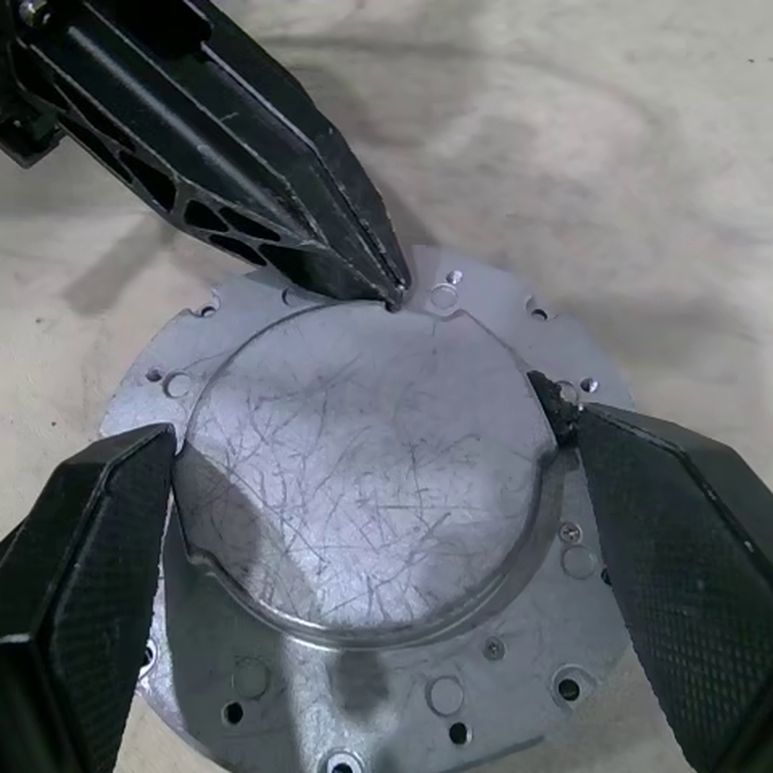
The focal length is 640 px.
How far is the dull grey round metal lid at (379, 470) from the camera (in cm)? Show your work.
True size ~ 5.5 cm
Endpoints: (195, 406), (528, 522)
Apparent size = sqrt((528 - 195)**2 + (522 - 406)**2) = 353 px
Distance from the camera = focal length * true size / apparent size = 640 * 5.5 / 353 = 10.0 cm
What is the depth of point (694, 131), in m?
0.18
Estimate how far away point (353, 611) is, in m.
0.09
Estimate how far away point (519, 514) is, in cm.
9.4
